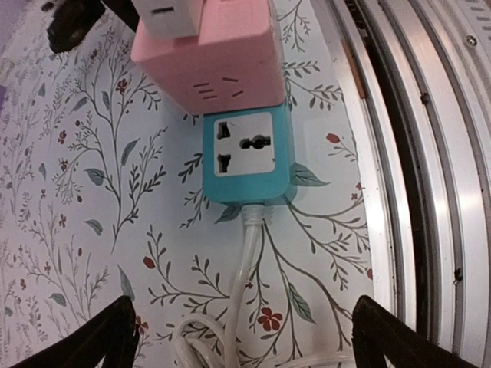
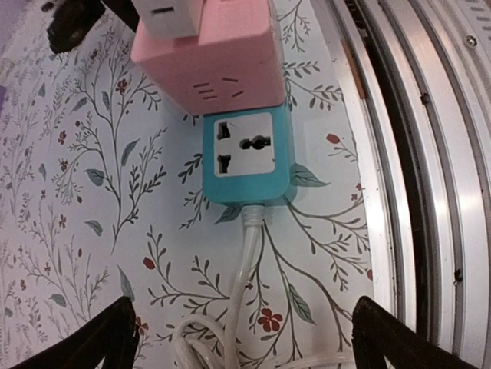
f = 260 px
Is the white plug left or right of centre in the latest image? Left.
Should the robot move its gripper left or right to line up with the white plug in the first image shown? Left.
